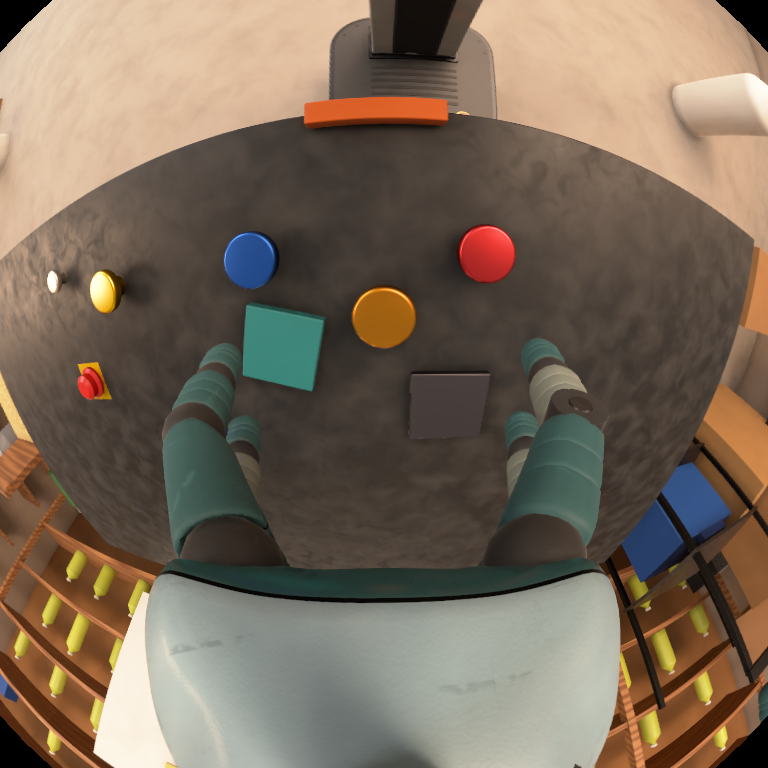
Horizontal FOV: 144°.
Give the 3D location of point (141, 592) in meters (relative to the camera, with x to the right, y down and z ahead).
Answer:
(-1.549, 1.331, 1.183)

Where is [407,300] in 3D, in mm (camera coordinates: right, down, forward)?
(21, -75, 266)

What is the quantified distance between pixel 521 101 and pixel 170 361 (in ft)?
4.134

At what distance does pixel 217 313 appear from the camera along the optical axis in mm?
305

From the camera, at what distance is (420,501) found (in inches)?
17.94

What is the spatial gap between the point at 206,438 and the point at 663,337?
0.524 meters

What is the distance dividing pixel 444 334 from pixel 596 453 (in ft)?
0.901

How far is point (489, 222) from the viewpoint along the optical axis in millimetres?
261

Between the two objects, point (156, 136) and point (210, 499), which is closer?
point (210, 499)

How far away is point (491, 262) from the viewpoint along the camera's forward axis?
25.0 cm

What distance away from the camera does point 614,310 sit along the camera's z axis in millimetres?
300

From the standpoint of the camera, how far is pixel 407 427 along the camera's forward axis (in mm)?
382

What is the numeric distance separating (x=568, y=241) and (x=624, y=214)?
9.6 centimetres

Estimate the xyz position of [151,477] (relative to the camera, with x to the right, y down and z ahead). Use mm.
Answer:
(-449, 180, 452)

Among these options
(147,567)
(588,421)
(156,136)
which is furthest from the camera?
(147,567)

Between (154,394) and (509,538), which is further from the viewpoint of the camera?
(154,394)

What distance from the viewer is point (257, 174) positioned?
9.22 inches

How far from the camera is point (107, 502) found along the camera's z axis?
20.64 inches

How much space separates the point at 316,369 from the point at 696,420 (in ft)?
2.416

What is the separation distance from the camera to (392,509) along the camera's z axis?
46.5cm

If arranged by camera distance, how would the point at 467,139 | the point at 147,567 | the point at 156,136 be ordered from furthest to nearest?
the point at 147,567
the point at 156,136
the point at 467,139

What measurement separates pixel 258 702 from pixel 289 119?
353 millimetres
